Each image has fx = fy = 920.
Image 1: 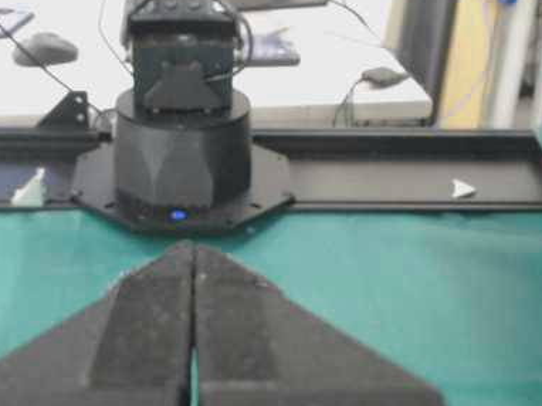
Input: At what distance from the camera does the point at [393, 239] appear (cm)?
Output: about 79.4 centimeters
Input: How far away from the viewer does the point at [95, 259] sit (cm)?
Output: about 73.9 centimeters
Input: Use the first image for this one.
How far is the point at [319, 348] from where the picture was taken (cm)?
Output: about 10.7 centimeters
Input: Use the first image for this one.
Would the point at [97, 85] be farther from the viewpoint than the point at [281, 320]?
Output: yep
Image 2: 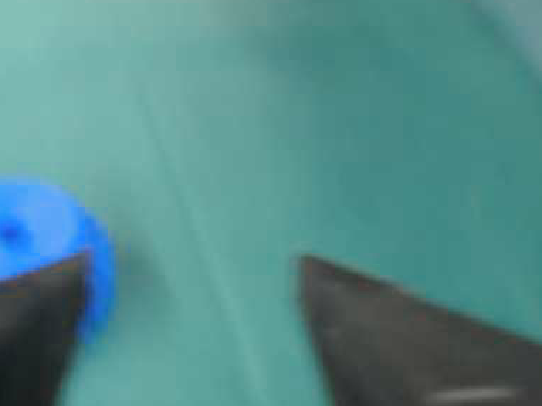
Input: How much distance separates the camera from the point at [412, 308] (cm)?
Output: about 12.2 centimeters
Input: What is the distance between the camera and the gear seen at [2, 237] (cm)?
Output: about 37.5 centimeters
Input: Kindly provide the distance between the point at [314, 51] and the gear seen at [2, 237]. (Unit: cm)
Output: about 24.2 centimeters
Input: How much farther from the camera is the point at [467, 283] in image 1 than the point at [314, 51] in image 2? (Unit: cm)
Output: 18.8 centimeters
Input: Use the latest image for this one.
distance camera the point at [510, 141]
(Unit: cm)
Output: about 49.9 centimeters
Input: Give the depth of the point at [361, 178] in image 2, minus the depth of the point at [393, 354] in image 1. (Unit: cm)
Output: -17.6 centimeters
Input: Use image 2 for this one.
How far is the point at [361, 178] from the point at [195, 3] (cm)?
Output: about 17.9 centimeters
